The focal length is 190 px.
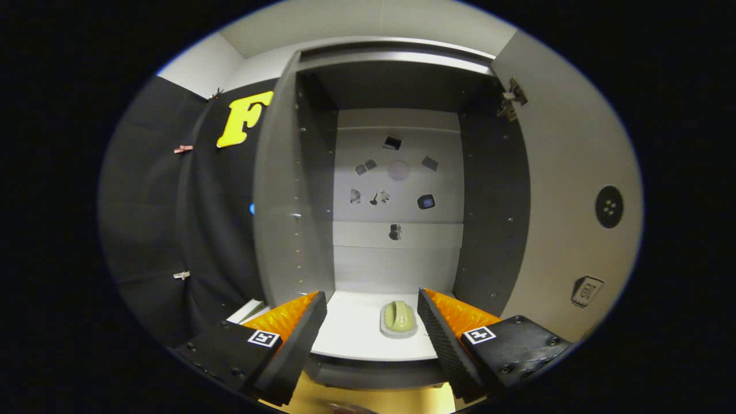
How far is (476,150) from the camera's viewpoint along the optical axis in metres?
0.366

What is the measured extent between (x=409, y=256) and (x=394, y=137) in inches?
14.47

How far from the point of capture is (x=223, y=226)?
1.922 ft

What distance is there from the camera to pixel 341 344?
25.7 centimetres

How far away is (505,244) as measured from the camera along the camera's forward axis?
0.255m

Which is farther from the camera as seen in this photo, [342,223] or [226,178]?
[226,178]

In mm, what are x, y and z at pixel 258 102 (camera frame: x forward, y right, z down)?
(581, -518, -579)

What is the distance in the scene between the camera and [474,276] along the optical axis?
0.360 metres

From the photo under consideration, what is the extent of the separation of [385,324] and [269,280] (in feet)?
0.836

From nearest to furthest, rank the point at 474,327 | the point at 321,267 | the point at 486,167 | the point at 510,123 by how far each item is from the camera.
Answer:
1. the point at 474,327
2. the point at 510,123
3. the point at 486,167
4. the point at 321,267

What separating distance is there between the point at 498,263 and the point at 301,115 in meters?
0.456

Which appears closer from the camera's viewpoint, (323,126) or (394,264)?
(323,126)

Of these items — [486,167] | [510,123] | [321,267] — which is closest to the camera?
[510,123]

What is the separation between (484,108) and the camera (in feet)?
0.934

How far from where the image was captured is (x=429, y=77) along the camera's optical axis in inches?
11.40

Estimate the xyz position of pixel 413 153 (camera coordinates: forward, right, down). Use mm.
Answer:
(469, 106, -185)

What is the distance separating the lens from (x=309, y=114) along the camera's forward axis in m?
0.301

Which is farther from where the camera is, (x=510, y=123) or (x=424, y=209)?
(x=424, y=209)

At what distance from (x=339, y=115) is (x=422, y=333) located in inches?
25.97

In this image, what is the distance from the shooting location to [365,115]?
0.473 meters

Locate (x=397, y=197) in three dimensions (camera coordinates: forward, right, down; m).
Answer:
(0.476, 0.061, -0.050)

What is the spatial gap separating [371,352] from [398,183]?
17.27 inches

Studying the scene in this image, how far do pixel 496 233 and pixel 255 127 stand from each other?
890 mm
